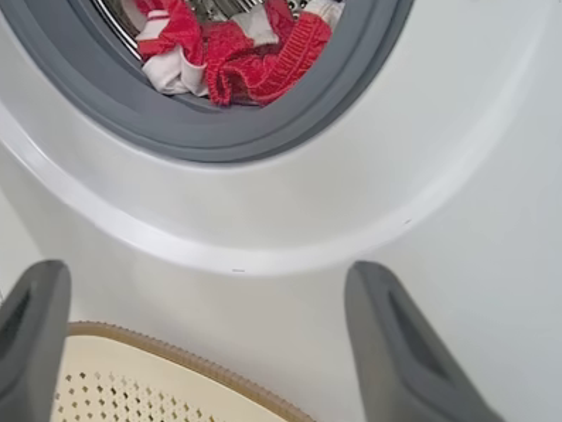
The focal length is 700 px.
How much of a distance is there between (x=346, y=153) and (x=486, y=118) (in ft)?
0.29

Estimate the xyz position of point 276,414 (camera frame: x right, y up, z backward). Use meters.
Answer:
(-0.005, -0.152, -0.521)

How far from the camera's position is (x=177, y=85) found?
1.808ft

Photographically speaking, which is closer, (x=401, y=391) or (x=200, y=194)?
(x=401, y=391)

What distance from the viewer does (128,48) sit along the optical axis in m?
0.57

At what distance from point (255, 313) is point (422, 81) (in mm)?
211

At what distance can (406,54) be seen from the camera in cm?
38.0

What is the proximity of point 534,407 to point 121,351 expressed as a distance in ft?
1.07

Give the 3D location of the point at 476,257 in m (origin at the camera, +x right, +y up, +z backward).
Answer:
(0.103, -0.025, -0.392)

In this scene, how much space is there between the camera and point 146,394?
23.39 inches

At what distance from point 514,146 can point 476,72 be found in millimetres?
42

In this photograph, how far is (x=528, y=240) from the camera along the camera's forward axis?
372 mm

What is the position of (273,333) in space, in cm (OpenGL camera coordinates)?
(-0.7, -8.9, -50.7)

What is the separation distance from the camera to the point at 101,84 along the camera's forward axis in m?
0.53

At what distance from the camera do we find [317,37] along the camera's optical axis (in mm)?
484

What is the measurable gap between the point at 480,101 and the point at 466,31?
0.04m

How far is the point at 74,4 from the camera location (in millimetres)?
555

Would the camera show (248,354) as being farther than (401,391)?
Yes

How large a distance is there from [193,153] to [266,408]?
0.20 m

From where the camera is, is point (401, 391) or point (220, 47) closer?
point (401, 391)

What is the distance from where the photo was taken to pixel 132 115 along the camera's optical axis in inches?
20.28
